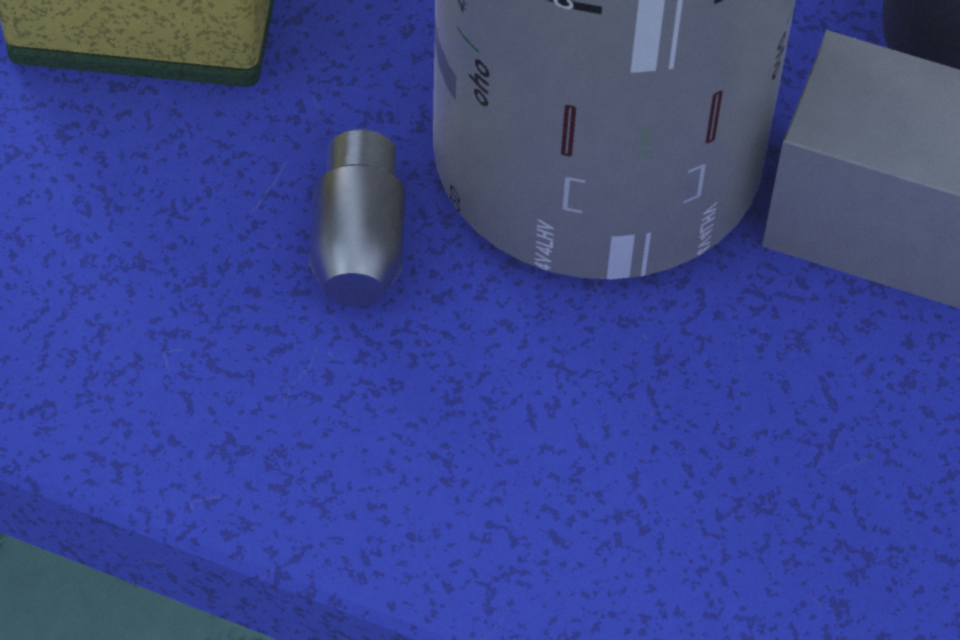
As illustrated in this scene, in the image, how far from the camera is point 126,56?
627mm

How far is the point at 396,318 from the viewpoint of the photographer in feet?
1.965

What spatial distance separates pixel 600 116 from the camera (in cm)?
54.9

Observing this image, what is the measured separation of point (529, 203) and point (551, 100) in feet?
0.125

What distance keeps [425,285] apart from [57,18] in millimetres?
105

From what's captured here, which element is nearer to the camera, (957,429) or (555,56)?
(555,56)

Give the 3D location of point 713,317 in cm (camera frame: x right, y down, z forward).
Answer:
(5.2, -0.1, 60.1)

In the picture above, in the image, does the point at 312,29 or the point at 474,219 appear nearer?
the point at 474,219

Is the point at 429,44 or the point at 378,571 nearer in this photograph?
the point at 378,571

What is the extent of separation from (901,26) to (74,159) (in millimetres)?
194

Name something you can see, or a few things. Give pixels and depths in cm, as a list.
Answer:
- plug [358,219]: 58.8 cm

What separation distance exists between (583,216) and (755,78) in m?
0.049

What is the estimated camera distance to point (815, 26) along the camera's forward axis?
647 millimetres

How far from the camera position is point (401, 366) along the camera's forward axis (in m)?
0.592

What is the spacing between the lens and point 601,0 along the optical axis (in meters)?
0.519

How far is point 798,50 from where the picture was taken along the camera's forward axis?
0.643m

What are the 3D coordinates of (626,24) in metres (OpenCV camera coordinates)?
(0.028, -0.057, 0.524)

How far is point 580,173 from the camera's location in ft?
1.859
